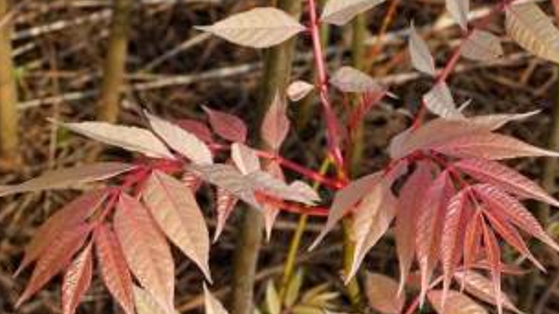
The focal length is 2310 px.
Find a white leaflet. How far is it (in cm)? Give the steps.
Location: (123, 138)
Edges: (65, 125), (169, 149)
Size in pixels = √((169 − 65)² + (149 − 125)²) = 107 px
Actual size ≈ 6.2 cm
Depth = focal length × actual size / size in pixels = 2310 × 6.2 / 107 = 133.9 cm
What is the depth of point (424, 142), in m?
1.339
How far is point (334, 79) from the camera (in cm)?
143.7
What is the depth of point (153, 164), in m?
1.381
